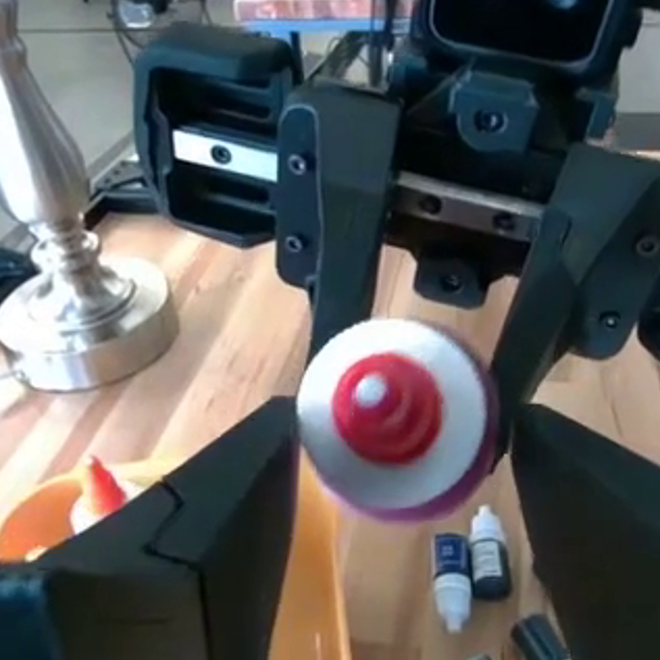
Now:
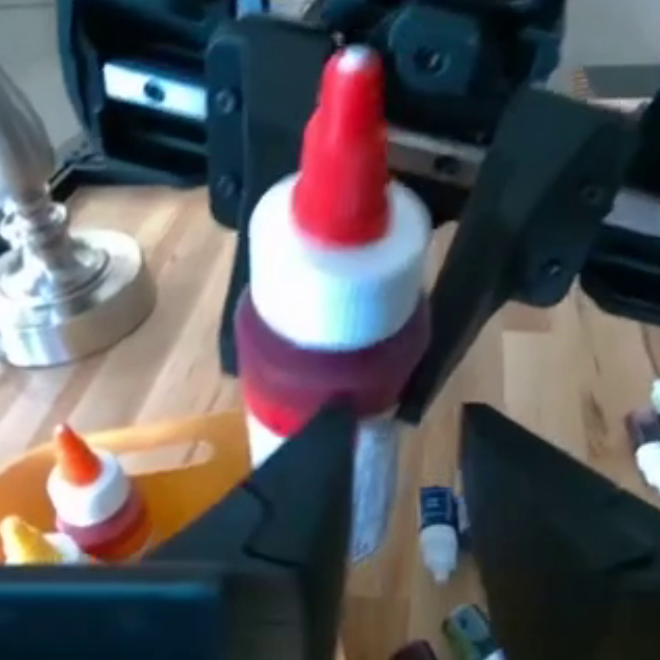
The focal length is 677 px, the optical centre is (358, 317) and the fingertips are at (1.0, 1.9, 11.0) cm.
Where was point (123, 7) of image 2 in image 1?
[197, 78]
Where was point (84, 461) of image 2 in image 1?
[109, 492]
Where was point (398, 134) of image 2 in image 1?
[458, 191]
